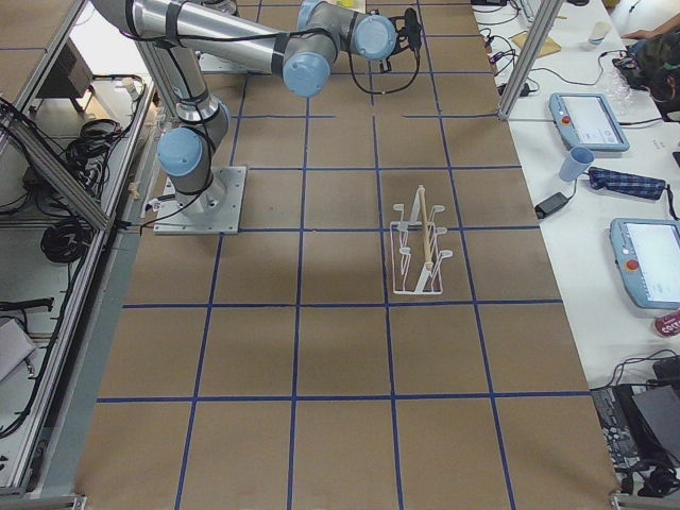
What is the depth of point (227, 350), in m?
1.00
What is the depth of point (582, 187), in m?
1.35
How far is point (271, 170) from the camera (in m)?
1.30
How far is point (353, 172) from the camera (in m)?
1.29
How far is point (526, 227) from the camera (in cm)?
117.8
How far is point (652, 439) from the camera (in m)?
0.88
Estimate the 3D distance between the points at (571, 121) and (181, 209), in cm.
140.3
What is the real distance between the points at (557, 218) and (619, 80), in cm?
79.3
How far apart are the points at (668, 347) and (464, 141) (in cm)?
83.8
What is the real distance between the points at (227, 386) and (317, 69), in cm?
74.1
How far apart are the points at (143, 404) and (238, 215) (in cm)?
56.3
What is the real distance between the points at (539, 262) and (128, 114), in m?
2.37
